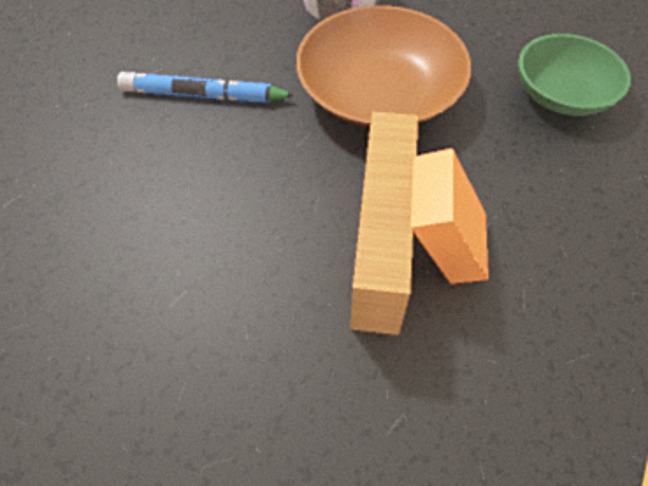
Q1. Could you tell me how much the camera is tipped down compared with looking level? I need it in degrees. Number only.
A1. 60

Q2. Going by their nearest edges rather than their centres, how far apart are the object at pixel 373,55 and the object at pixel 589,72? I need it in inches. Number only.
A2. 1.6

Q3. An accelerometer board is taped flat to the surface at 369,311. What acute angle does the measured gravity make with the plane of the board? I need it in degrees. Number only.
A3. 0

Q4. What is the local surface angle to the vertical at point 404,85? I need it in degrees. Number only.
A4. 90

